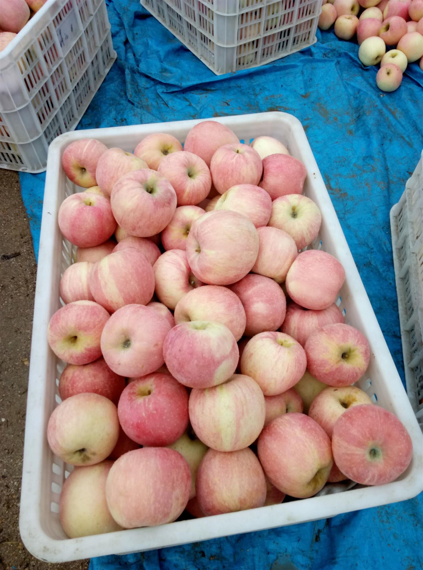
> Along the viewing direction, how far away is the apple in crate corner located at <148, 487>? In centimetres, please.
53.3 cm
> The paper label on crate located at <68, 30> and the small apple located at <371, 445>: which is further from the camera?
The paper label on crate
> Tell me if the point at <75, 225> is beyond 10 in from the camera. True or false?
True
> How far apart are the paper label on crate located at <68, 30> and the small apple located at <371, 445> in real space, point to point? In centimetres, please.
90.8 cm
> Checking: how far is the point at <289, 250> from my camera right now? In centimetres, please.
68.5 cm
